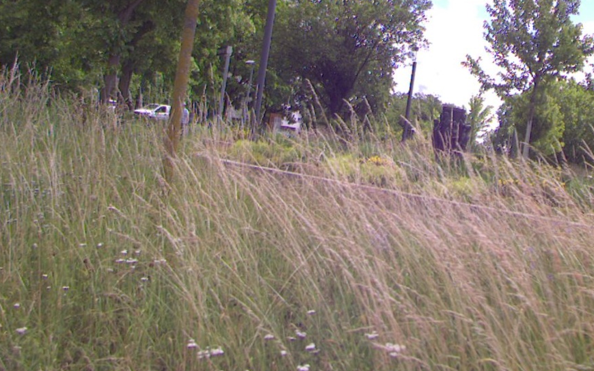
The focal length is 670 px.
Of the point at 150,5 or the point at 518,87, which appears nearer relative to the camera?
the point at 518,87

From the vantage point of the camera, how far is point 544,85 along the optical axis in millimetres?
17126

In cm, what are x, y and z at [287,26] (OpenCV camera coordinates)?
(-40, -755, 3351)

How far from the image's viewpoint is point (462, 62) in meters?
17.9

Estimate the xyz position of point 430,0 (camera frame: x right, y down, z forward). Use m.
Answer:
(6.75, -9.07, 33.18)

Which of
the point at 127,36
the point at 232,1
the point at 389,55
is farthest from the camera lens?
the point at 389,55

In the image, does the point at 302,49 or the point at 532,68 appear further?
the point at 302,49

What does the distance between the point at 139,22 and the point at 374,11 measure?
42.8 feet

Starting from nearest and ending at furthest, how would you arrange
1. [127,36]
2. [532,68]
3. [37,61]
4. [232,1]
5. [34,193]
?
1. [34,193]
2. [532,68]
3. [127,36]
4. [232,1]
5. [37,61]

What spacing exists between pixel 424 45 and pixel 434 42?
545mm

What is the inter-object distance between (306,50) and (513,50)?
57.2 ft

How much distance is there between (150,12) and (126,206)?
17.8 m

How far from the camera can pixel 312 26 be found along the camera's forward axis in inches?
1314

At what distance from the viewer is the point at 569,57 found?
16.8m

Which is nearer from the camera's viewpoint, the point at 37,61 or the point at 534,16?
the point at 534,16

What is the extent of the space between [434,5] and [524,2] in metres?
16.1

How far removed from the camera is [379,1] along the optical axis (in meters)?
32.4

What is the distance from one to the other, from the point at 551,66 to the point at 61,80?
911 inches

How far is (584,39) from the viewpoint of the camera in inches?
693

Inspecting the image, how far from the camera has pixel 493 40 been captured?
1789 centimetres

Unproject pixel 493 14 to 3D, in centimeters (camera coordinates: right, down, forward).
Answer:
(536, -452, 1765)

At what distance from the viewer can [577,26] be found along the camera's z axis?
1638cm

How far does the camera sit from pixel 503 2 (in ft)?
58.6
